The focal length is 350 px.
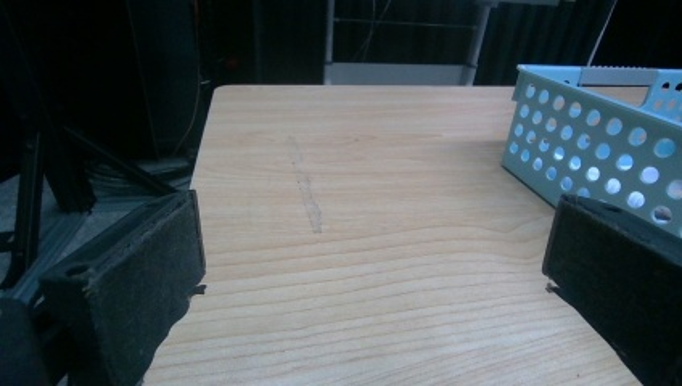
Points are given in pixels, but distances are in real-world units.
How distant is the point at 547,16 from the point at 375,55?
767 mm

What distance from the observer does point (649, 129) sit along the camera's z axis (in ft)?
0.666

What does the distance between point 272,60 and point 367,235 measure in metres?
1.275

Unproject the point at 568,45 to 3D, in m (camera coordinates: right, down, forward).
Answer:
(1.033, -0.661, 1.556)

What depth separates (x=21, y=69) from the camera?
821 mm

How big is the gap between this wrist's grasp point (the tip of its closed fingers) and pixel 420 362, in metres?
0.091

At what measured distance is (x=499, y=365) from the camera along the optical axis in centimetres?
16.2

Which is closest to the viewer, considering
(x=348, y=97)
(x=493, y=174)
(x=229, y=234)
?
(x=229, y=234)

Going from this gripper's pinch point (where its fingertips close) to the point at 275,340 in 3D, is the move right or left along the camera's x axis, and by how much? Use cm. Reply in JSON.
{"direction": "left", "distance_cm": 4.1}

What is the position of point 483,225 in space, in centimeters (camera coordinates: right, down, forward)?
(10.7, 2.5, 25.8)

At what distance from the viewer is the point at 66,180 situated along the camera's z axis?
1.036m

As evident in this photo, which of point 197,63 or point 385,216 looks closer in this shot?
point 385,216

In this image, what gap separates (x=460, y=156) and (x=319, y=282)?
226 millimetres

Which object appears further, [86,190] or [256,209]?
[86,190]

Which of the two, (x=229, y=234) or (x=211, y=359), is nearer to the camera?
(x=211, y=359)

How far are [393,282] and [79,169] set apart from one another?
1210mm

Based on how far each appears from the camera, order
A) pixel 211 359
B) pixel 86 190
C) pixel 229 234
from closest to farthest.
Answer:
pixel 211 359 → pixel 229 234 → pixel 86 190

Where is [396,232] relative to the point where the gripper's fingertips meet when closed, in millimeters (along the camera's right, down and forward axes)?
(30, 22, 134)

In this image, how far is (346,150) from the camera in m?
0.358

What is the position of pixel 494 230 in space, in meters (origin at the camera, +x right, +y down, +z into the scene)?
(0.113, 0.028, 0.253)

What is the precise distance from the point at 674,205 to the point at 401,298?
16.2cm

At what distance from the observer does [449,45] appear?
1.445 meters

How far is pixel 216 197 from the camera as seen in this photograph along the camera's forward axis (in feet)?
0.903

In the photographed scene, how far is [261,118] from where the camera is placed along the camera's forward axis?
42.0 centimetres

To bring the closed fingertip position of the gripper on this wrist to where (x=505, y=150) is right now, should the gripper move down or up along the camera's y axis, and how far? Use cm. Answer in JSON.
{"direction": "up", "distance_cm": 4.8}

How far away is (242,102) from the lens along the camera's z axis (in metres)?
0.464

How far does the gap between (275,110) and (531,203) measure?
0.309 metres
